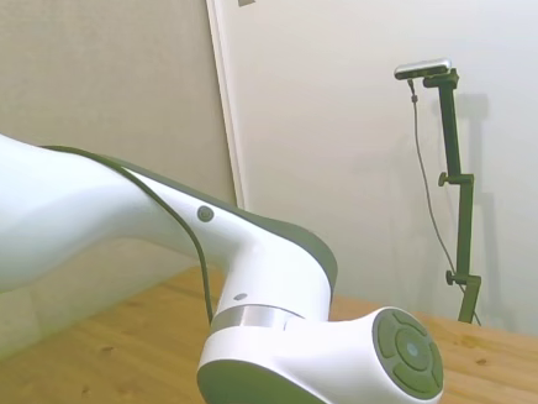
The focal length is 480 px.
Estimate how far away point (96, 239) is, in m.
0.374
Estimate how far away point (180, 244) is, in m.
0.418
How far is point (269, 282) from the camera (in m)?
0.381
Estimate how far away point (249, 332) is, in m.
0.346
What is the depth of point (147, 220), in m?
0.395
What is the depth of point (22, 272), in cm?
31.3
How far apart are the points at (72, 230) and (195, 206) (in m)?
0.104
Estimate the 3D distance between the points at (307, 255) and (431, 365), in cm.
12.9
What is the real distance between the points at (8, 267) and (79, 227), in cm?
5.2
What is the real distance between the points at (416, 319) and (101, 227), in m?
0.247
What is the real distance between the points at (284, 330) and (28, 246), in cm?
17.9
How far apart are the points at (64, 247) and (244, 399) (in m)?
0.161
